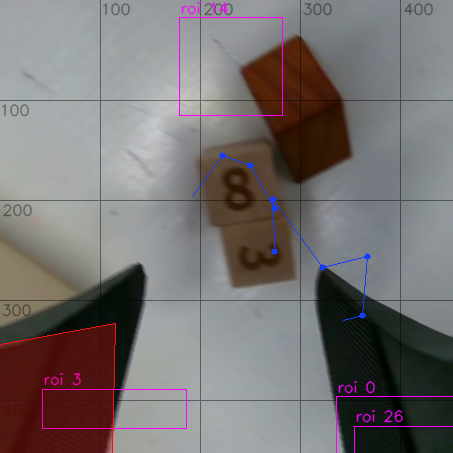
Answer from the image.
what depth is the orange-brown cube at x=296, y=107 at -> Somewhere near 14.3 centimetres.
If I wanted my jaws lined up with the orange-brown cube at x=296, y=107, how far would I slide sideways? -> Looks like 2.6 centimetres to the right.
